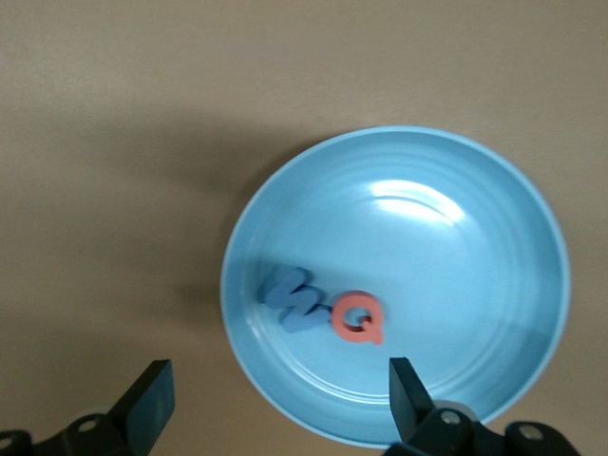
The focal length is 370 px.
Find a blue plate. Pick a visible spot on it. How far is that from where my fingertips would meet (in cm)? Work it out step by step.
Where the fingertips would meet: at (281, 363), depth ≈ 16.4 cm
Blue plate: at (410, 216), depth ≈ 22.4 cm
Ahead = object depth − fingertip depth = 22.4 − 16.4 = 6.0 cm
Right of the fingertips ≈ 7.5 cm
Down from the fingertips ≈ -6.8 cm
Straight-line distance = √(ahead² + right² + down²) = √(6.0² + 7.5² + (-6.8)²) = 11.8 cm
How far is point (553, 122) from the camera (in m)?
0.21
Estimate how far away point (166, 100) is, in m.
0.22
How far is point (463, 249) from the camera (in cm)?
22.5
